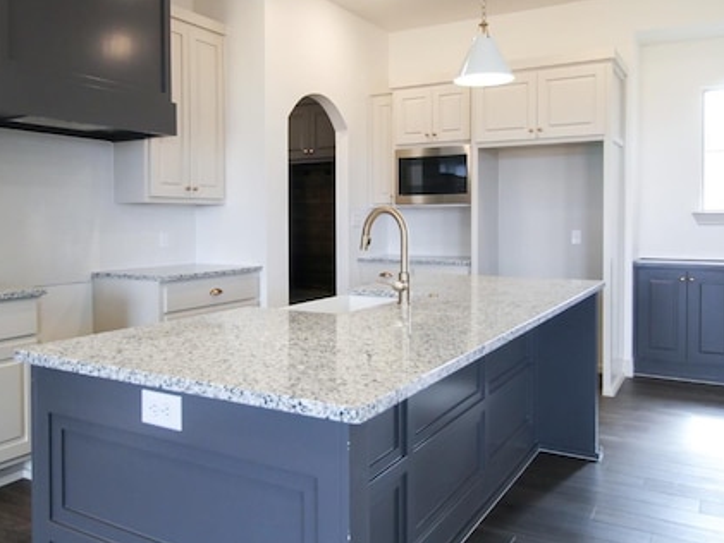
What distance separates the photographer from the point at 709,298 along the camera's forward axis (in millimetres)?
4910

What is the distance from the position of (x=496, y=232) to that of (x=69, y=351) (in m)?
4.34

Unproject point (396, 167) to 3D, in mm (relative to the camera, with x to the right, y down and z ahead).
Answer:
(275, -849, 5396)

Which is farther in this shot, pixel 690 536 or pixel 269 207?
pixel 269 207

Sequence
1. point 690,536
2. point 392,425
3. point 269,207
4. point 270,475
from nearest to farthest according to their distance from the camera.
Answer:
point 270,475 < point 392,425 < point 690,536 < point 269,207

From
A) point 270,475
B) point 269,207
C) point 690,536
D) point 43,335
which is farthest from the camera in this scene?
point 269,207

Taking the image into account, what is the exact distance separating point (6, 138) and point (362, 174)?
114 inches

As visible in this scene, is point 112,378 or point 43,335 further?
point 43,335

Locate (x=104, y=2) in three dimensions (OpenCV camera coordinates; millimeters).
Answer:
(-1301, -1358, 3217)

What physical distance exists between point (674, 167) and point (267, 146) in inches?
126

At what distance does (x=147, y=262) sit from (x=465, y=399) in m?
2.53

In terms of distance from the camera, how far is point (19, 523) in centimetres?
265

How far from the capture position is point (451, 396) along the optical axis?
235 cm

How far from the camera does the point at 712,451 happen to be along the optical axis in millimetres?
3595

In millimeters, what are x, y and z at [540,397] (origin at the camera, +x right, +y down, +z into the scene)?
(919, 649, 3542)

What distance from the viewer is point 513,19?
209 inches

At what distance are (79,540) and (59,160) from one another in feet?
8.42

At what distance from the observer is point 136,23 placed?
3.42 m

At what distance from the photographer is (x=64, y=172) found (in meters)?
3.63

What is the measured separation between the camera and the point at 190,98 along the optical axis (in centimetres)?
405

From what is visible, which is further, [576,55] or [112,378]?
[576,55]

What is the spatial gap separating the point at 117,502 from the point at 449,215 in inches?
177

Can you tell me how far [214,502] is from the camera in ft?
4.62
